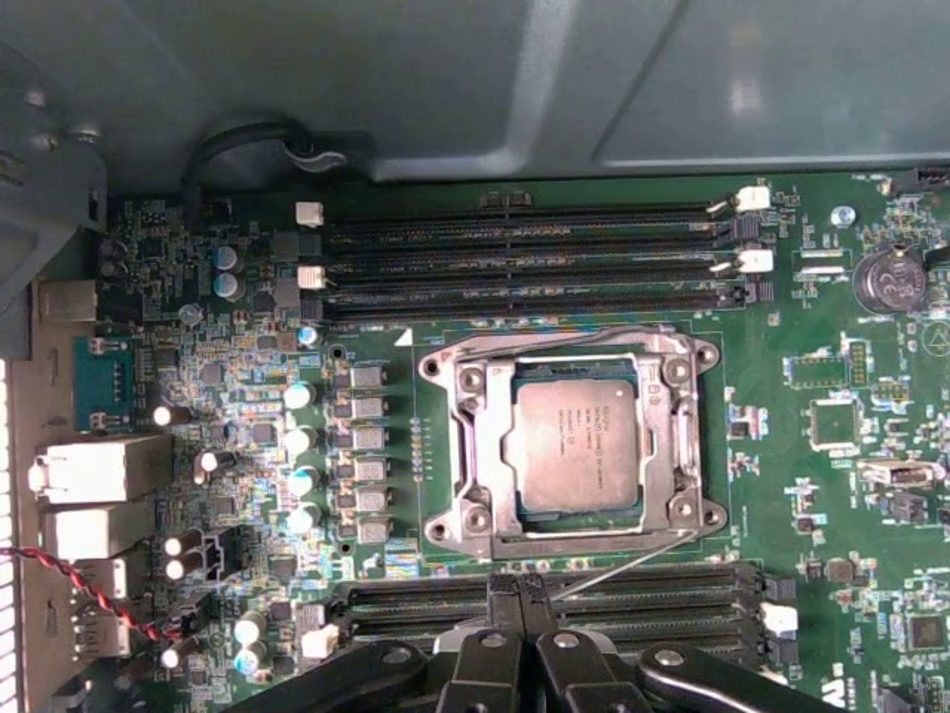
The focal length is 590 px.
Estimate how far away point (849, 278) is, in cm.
20.6
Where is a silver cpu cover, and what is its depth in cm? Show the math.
Pixel: (481, 444)
Edge pixels: (451, 448), (698, 437)
Size in the image = sqrt((698 - 451)**2 + (448 - 437)**2) = 247 px
True size ~ 8.3 cm
Depth = focal length * true size / size in the image = 590 * 8.3 / 247 = 19.8 cm
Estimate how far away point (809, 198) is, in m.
0.206
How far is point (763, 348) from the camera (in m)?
0.204
